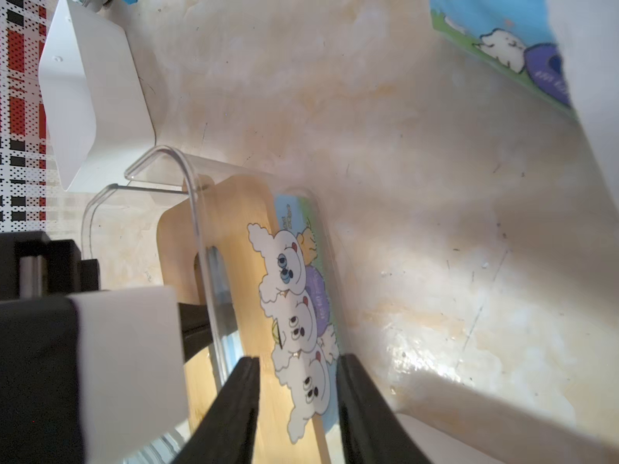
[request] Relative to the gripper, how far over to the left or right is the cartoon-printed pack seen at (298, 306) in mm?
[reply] Right 1 mm.
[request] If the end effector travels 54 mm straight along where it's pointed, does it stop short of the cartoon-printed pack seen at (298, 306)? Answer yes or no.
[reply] No.
